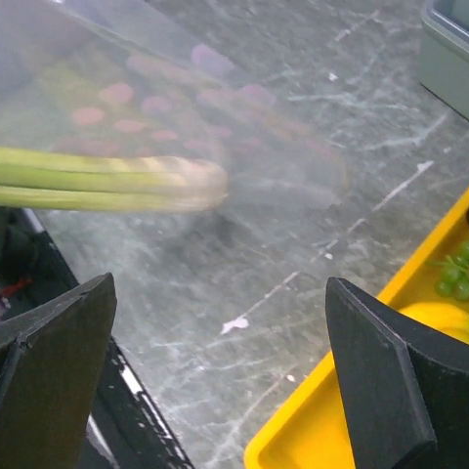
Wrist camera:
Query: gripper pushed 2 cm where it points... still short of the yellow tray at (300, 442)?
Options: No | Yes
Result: Yes
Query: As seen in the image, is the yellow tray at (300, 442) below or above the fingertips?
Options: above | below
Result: below
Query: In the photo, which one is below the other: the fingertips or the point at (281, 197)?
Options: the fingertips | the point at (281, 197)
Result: the fingertips
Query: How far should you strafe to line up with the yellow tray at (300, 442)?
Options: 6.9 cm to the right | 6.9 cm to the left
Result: 6.9 cm to the right
